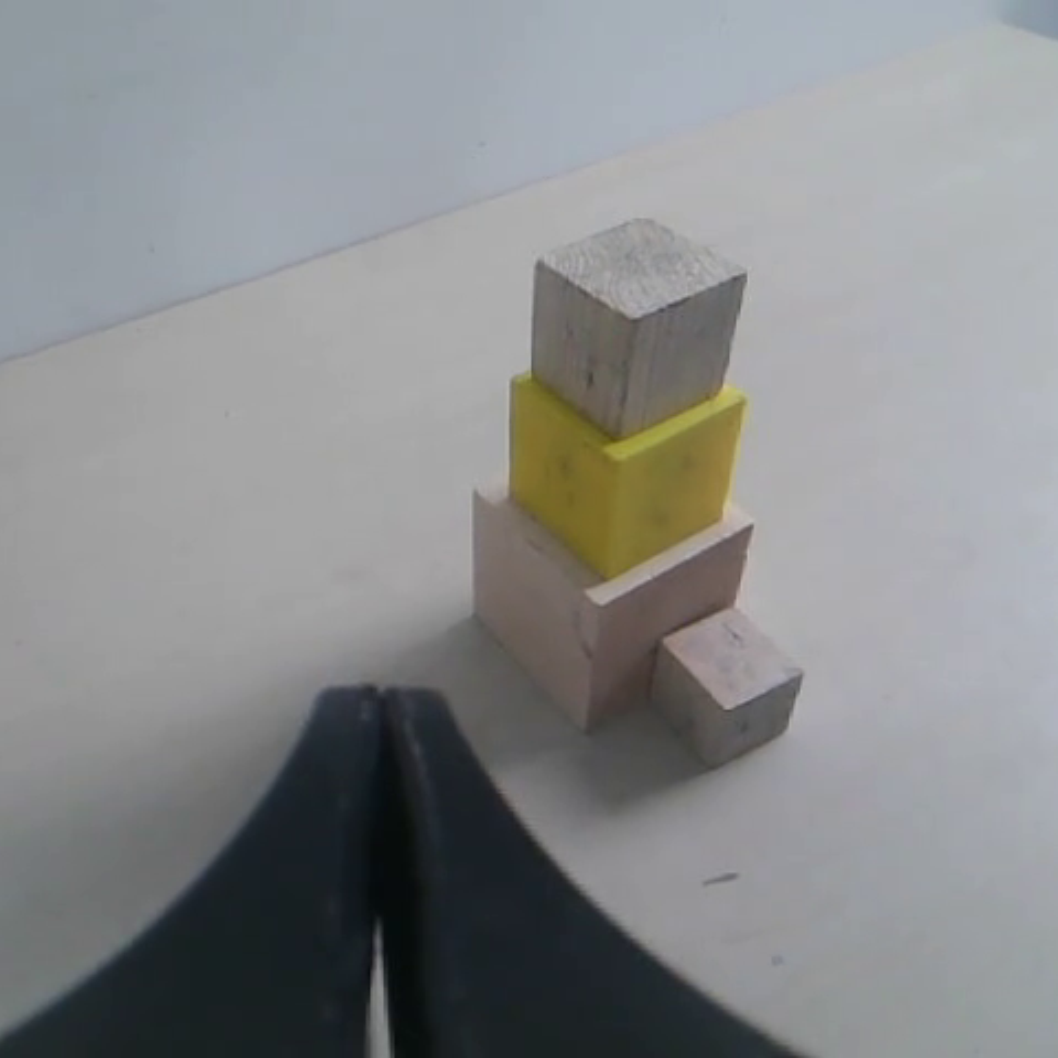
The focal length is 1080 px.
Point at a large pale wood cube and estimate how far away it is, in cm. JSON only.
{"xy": [635, 314], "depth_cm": 31.4}
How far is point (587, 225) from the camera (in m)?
0.70
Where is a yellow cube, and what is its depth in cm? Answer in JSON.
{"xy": [620, 501], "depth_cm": 35.0}
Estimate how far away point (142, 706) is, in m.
0.44
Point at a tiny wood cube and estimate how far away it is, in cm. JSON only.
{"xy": [724, 684], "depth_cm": 38.8}
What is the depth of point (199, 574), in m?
0.49
